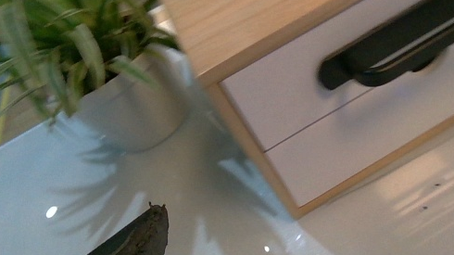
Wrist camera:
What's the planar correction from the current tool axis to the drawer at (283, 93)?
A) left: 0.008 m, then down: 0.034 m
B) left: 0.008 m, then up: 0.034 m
A) left: 0.008 m, then down: 0.034 m
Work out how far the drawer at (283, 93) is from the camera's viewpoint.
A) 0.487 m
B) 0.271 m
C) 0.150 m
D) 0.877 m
B) 0.271 m
